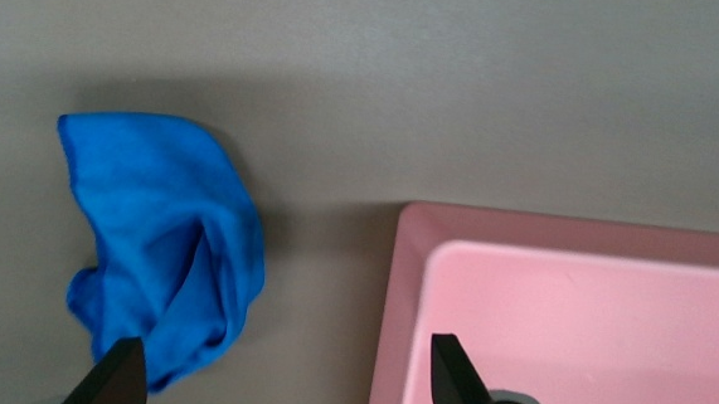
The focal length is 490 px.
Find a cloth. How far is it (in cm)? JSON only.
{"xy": [175, 281], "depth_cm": 29.1}
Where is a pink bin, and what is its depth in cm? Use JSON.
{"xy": [587, 316], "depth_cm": 34.0}
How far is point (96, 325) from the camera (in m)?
0.306
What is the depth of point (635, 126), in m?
0.316
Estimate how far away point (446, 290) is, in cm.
33.2
